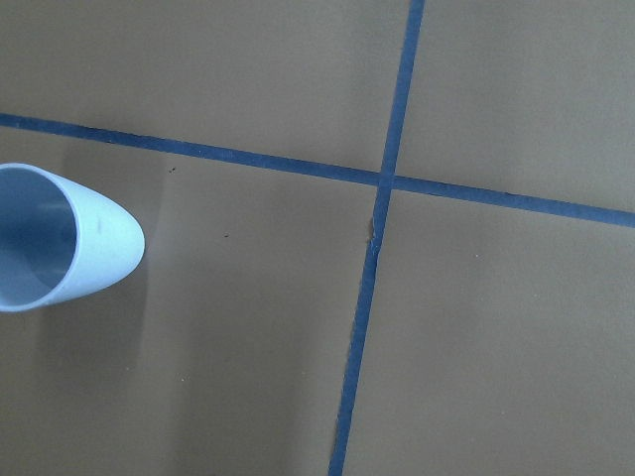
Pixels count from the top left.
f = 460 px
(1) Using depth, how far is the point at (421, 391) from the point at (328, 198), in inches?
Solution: 6.1
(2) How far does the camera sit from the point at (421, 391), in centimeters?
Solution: 32.9
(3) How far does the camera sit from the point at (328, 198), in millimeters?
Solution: 337
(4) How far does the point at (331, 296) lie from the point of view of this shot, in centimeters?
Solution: 33.5
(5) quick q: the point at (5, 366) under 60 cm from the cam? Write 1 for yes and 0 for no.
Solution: 1
